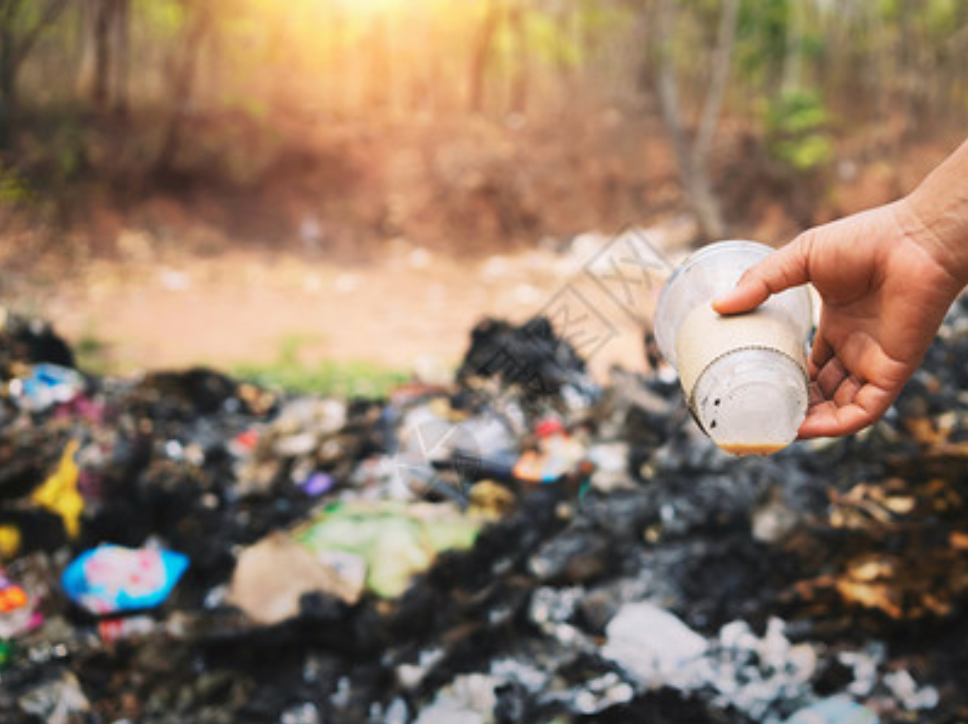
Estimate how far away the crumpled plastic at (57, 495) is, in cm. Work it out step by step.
Opposite edges: (68, 441), (77, 537)
Actual span ≈ 25.9 cm
Span in pixels = √((77 - 68)² + (537 - 441)²) = 96 px
Focal length ≈ 840 px
Distance from the camera = focal length × actual span / span in pixels = 840 × 25.9 / 96 = 226.6 cm
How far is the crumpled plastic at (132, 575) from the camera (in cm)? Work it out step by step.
Opposite edges: (60, 578), (180, 578)
Actual span ≈ 29.7 cm
Span in pixels = 180 - 60 = 120 px
Distance from the camera = focal length × actual span / span in pixels = 840 × 29.7 / 120 = 207.9 cm
